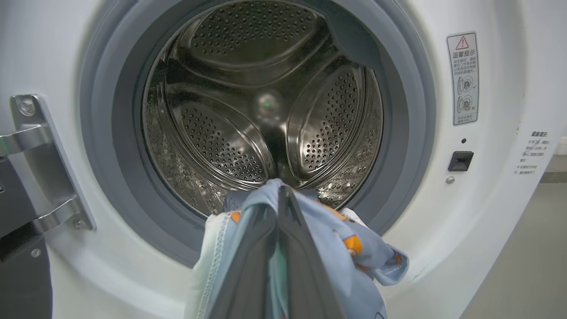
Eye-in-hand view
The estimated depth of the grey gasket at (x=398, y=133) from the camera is 20.2 cm.
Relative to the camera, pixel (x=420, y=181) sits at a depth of 21.3 cm.
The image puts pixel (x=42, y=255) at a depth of 17.6 cm.
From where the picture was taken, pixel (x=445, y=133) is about 19.4 cm away.
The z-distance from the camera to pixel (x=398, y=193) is 21.7 cm.
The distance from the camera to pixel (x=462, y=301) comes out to 27.7 cm.
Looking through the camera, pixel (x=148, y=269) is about 24.2 cm away.
